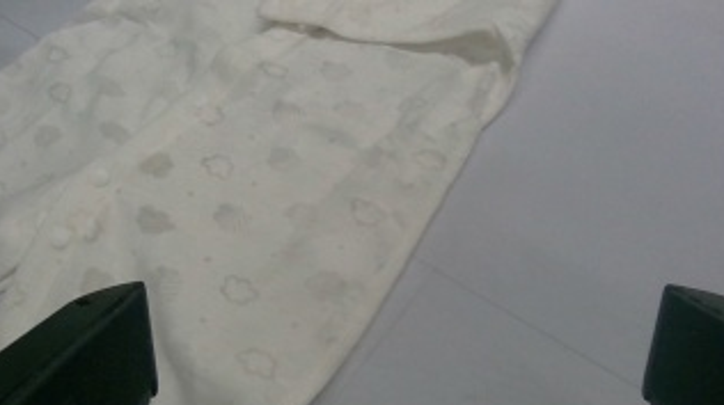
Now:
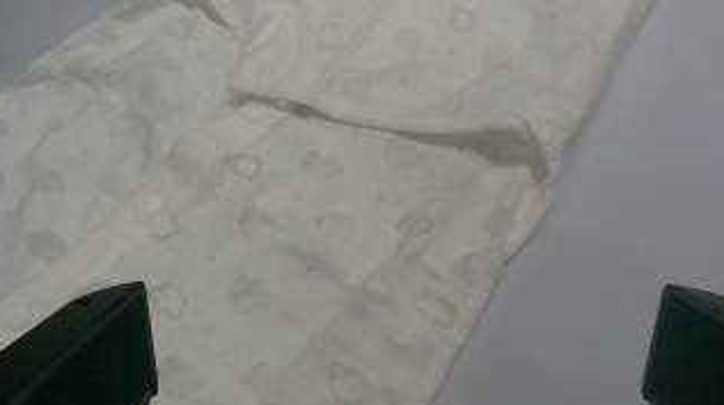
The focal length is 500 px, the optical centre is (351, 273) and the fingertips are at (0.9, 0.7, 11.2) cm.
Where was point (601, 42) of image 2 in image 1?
out of view
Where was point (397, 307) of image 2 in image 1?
[401, 159]
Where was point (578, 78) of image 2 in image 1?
out of view
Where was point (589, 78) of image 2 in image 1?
out of view
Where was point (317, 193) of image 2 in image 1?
[333, 89]
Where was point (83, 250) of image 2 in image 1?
[147, 133]
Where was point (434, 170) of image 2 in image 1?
[424, 69]
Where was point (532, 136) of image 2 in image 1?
[500, 35]
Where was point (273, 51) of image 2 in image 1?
out of view
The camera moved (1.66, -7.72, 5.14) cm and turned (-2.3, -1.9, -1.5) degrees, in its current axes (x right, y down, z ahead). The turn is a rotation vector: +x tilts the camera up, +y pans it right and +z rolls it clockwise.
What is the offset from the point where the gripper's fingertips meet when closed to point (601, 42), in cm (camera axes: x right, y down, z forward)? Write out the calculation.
Match in image 1: out of view, so can't triangulate
Estimated depth ~ 22.9 cm
Right of the camera ~ 11.6 cm
Down from the camera ~ -10.7 cm
Offset = (right, down, depth) - fingertips = (11.6, -10.7, 22.9) - (0.9, 0.7, 11.2) = (10.7, -11.4, 11.7) cm
Is that point where the fingertips would close? no
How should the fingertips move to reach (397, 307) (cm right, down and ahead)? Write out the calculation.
Match in image 1: (401, 159)
Lens distortion: small
With the camera's turn undone = (401, 159) rotated by (2.3, 1.9, 1.5) degrees = (422, 139)
Disparity in y = 139 - 307 = -168 px
Pixels from centre = 139 - 273 = -134 px
Depth = (focal length * move down - pixels from centre * move ahead) / disparity = (500 * (-7.72) - (-134) * 5.14) / (-168) = (-3860 - (-688.76)) / (-168) = -3171.24 / (-168) = 18.9 cm
Right of the camera = (x - centre x) * depth / focal length = (397 - 351) * 18.9 / 500 = 1.7 cm
Down from the camera = (y - centre y) * depth / focal length = (307 - 273) * 18.9 / 500 = 1.3 cm
Offset = (right, down, depth) - fingertips = (1.7, 1.3, 18.9) - (0.9, 0.7, 11.2) = (0.8, 0.6, 7.7) cm
Is that point where the fingertips would close? no
